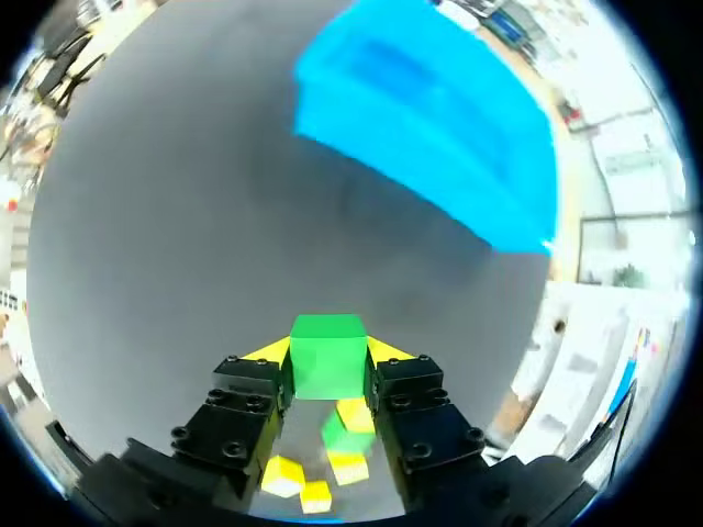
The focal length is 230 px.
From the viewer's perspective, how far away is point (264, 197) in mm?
143

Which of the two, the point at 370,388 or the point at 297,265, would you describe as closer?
the point at 370,388

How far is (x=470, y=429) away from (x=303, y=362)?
0.227 feet

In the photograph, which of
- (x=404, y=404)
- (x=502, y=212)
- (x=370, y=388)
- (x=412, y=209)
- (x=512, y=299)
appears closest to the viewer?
(x=404, y=404)

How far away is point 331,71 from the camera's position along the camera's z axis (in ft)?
0.274

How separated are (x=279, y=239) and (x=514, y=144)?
282 millimetres

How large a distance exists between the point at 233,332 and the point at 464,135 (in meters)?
0.261

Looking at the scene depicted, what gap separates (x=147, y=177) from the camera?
0.122 m

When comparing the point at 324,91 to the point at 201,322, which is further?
the point at 201,322

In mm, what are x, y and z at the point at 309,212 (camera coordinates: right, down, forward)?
(-19, -29, 150)

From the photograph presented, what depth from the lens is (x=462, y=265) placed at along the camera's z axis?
179mm

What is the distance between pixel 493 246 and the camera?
0.186 meters

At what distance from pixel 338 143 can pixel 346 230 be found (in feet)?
0.195

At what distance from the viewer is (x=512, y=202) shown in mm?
113

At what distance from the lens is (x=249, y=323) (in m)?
0.144

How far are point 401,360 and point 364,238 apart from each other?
0.095 meters

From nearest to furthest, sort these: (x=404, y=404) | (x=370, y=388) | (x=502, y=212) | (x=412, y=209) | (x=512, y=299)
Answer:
(x=404, y=404) → (x=370, y=388) → (x=502, y=212) → (x=412, y=209) → (x=512, y=299)

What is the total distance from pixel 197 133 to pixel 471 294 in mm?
261

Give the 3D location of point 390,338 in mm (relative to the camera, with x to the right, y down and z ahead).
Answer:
(40, 63, 167)

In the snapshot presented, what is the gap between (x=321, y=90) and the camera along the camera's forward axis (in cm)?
9.2

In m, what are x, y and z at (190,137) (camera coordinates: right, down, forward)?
(-0.108, -0.087, 0.129)

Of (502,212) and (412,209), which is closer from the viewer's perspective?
(502,212)

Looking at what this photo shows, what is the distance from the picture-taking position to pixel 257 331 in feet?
0.478
